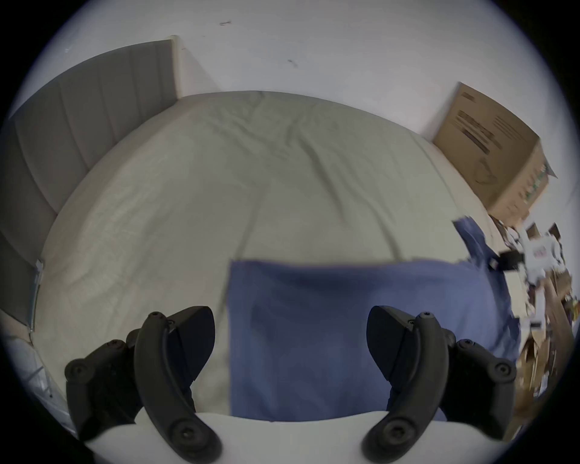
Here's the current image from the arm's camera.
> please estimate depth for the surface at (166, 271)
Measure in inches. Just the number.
6.0
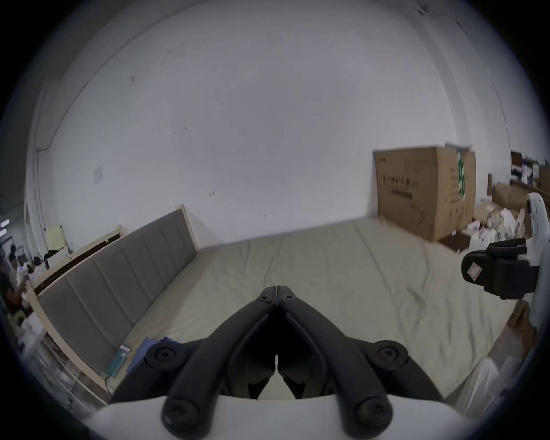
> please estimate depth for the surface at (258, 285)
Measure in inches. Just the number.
26.1
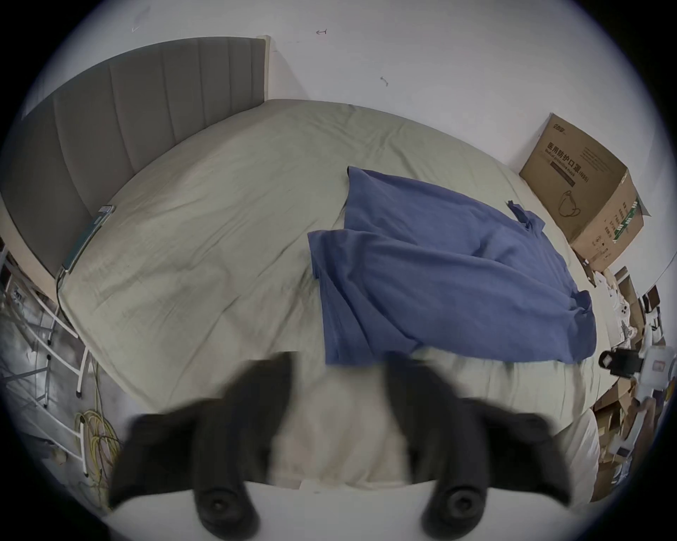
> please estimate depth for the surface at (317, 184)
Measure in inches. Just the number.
11.5
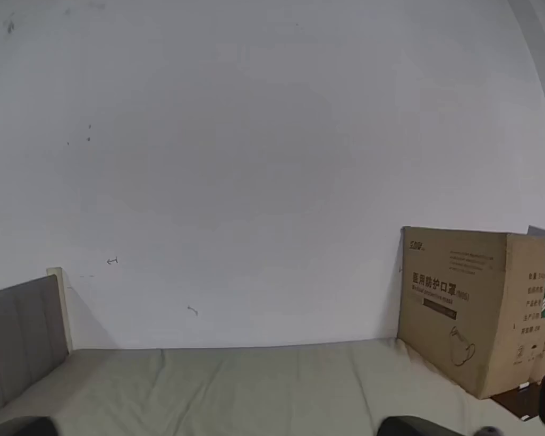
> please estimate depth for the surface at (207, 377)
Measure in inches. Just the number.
34.4
